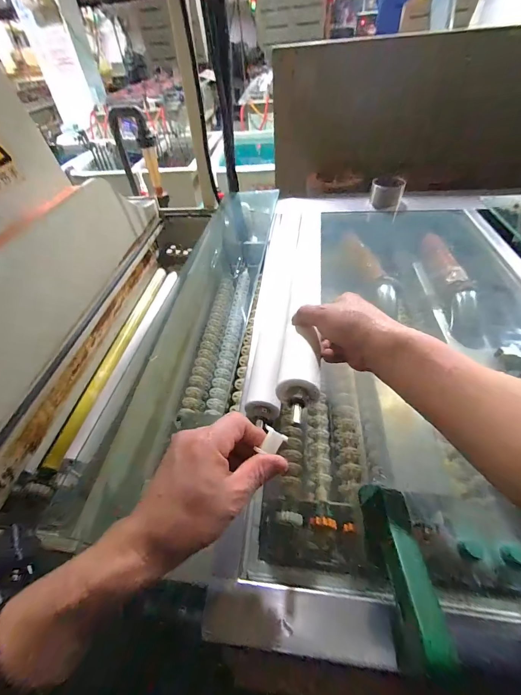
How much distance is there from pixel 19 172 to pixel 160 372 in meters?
0.445

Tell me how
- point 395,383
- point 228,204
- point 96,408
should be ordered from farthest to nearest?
point 228,204
point 96,408
point 395,383

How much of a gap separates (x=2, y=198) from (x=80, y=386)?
37.9 cm

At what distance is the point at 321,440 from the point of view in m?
0.582

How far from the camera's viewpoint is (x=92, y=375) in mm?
702

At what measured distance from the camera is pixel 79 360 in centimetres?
64.4

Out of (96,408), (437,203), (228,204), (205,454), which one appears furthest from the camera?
(228,204)

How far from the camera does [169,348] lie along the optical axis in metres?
0.619

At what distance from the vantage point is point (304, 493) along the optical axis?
51.1cm

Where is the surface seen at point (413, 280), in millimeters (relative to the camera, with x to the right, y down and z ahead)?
(412, -180, 834)

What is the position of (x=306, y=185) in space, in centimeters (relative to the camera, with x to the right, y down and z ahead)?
(16.8, -59.6, 112.2)

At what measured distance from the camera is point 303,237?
0.785 meters

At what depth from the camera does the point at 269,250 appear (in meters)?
0.789

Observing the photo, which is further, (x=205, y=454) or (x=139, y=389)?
(x=139, y=389)

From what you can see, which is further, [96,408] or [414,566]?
[96,408]

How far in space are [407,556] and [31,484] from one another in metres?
0.610

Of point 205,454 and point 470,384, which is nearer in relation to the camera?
point 205,454

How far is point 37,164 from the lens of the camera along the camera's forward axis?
1.897 ft

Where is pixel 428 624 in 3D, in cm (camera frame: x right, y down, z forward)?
(12.3, 20.3, 22.5)

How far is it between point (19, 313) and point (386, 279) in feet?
2.427

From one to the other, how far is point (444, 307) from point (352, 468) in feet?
1.384

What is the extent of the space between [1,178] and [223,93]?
2.047 ft

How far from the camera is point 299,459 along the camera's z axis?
1.838 feet
